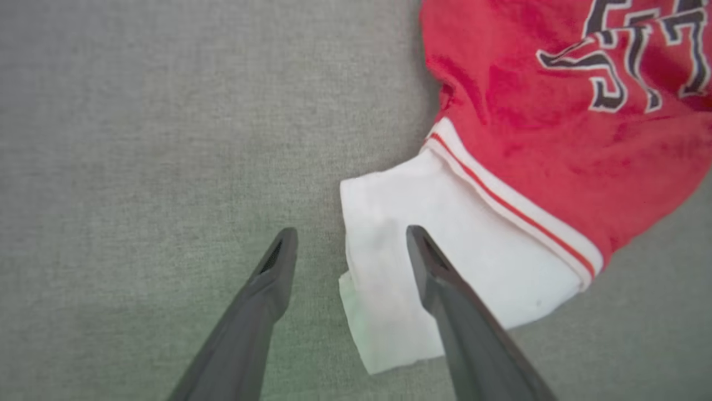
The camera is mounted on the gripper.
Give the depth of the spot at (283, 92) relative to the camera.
14 cm
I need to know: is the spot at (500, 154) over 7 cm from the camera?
yes
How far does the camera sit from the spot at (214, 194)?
13 cm
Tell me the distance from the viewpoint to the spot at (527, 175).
13 cm
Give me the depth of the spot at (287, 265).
9 cm
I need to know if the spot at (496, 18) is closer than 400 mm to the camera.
yes
